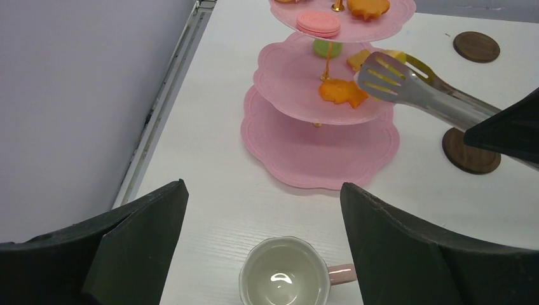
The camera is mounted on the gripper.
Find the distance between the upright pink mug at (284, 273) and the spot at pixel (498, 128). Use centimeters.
22.9
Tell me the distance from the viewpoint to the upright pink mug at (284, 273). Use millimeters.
289
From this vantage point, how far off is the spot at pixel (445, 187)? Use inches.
16.5
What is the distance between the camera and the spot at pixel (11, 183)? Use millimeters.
284
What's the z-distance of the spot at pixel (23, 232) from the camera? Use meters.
0.303
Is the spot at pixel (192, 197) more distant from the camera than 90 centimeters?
Nope.
